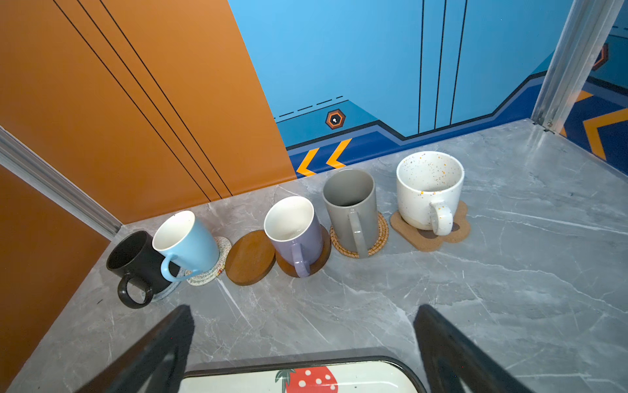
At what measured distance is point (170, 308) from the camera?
0.426 m

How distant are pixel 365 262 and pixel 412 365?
138 mm

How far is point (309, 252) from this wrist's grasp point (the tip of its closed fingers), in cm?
26.6

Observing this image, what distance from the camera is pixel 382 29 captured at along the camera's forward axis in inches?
15.97

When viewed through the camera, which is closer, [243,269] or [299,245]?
[299,245]

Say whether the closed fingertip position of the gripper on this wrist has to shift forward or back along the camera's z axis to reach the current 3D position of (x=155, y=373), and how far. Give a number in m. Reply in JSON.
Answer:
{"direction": "back", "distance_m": 0.021}

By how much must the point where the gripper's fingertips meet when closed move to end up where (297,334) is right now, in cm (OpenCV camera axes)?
(-1.2, 15.0, 23.3)

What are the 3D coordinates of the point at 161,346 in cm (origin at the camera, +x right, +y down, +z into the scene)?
(-4.9, 5.0, 7.5)

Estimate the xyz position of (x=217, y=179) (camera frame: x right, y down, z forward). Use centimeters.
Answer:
(-24.9, -2.8, 61.4)

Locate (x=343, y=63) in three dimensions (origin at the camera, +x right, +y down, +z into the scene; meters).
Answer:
(0.073, -0.236, 0.439)

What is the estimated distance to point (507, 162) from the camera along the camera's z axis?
42.4 centimetres

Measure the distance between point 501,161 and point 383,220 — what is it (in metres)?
0.258

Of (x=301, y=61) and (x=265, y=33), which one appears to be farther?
(x=301, y=61)

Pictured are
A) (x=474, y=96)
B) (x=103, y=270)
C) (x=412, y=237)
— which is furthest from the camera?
(x=103, y=270)

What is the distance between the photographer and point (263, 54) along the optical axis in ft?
1.397

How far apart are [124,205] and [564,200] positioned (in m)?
1.005

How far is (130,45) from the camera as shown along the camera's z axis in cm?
41.1

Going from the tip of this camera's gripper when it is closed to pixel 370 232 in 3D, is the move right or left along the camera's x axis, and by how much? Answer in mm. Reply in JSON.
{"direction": "right", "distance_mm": 103}

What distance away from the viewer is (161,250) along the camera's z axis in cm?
37.8

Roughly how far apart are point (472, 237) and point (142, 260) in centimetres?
57.2

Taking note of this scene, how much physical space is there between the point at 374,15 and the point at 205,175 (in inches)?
20.31

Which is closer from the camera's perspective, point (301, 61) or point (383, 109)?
point (301, 61)

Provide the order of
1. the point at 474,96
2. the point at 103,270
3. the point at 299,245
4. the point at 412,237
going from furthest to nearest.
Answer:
the point at 103,270 > the point at 474,96 > the point at 412,237 > the point at 299,245

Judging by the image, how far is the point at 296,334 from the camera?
1.078ft

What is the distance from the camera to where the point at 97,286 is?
0.530 metres

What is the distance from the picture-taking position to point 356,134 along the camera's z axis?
53.7 centimetres

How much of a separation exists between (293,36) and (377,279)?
42.5 centimetres
